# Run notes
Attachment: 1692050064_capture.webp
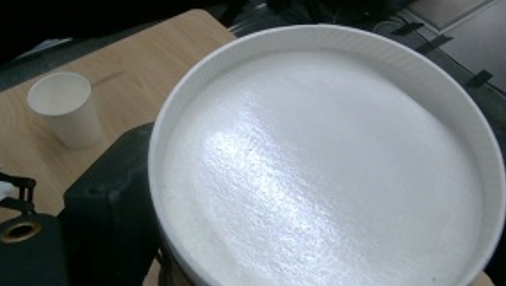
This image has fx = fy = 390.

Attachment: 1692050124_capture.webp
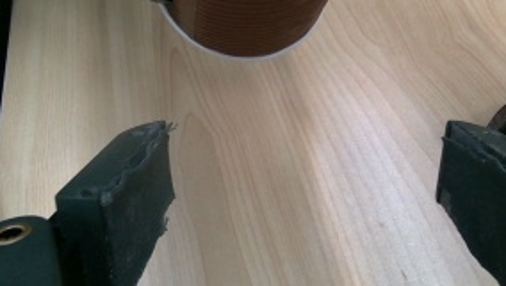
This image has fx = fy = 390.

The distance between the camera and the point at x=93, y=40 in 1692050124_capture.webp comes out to 0.294 m.
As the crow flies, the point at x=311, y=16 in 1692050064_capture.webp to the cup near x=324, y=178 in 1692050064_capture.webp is 1.658 m.
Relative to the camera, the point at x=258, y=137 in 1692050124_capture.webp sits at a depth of 0.230 m.
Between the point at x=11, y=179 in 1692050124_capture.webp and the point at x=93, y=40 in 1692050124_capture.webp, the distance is 0.116 m.
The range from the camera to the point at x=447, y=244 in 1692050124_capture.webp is 0.184 m.
